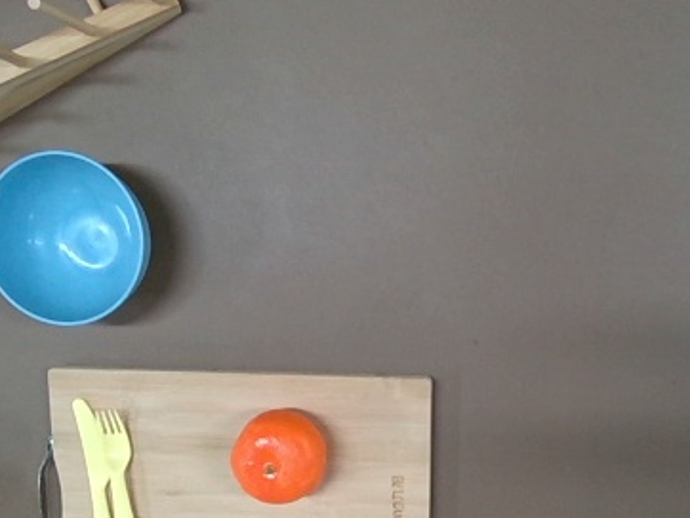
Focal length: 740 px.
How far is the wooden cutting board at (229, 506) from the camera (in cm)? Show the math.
True span: about 32.5 cm
Edge pixels: (62, 502), (428, 511)
Apparent span = sqrt((428 - 62)^2 + (511 - 502)^2) = 366 px
Distance = focal length * true span / apparent span = 740 * 32.5 / 366 = 65.7 cm
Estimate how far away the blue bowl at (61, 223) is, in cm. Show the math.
True span: about 13.0 cm
Edge pixels: (4, 296), (119, 181)
Apparent span = sqrt((119 - 4)^2 + (296 - 181)^2) = 163 px
Distance = focal length * true span / apparent span = 740 * 13.0 / 163 = 59.0 cm
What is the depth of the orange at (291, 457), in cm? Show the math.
True span: about 7.4 cm
Edge pixels: (231, 457), (326, 457)
Apparent span = 326 - 231 = 95 px
Distance = focal length * true span / apparent span = 740 * 7.4 / 95 = 57.6 cm
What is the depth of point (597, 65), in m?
0.580
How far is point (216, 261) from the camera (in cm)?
62.2
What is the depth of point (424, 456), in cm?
62.2
